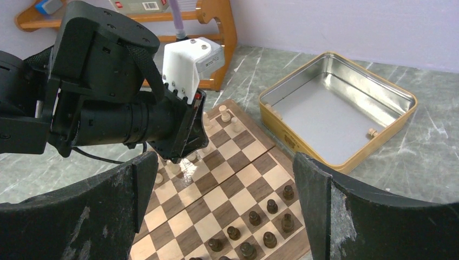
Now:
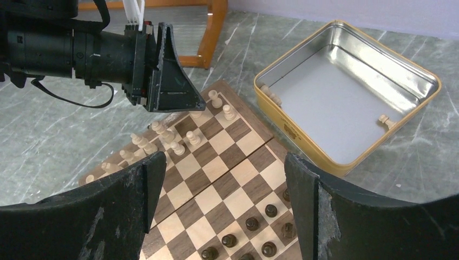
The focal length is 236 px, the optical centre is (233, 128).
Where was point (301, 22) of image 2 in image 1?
[299, 55]
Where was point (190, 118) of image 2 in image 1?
[202, 130]
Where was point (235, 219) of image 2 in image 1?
[240, 215]
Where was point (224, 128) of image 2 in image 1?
[231, 138]
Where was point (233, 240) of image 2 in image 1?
[237, 233]
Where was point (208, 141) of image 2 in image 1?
[217, 148]
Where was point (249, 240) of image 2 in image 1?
[252, 234]
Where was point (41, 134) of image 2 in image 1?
hidden
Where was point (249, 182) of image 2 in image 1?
[252, 183]
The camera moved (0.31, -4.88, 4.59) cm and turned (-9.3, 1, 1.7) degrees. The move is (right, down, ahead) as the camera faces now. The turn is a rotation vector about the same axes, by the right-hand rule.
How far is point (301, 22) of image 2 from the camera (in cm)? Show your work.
Same point in image 1: (299, 55)
Lens distortion: small
With the camera's turn undone = (299, 55) rotated by (9.3, -1, -1.7) degrees = (296, 9)
Parallax in y = 9 - 22 = -13 px
Pixels from centre = 9 - 128 = -119 px
Depth = (focal length · move down - pixels from centre · move ahead) / parallax = (236 · (-4.88) - (-119) · 4.59) / (-13) = (-1151.68 - (-546.21)) / (-13) = -605.47 / (-13) = 46.6 cm
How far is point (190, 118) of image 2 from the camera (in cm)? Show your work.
Same point in image 1: (202, 130)
Lens distortion: small
With the camera's turn undone = (202, 130) rotated by (9.3, -1, -1.7) degrees = (197, 92)
Parallax in y = 92 - 118 = -26 px
Pixels from centre = 92 - 128 = -36 px
Depth = (focal length · move down - pixels from centre · move ahead) / parallax = (236 · (-4.88) - (-36) · 4.59) / (-26) = (-1151.68 - (-165.24)) / (-26) = -986.44 / (-26) = 37.9 cm
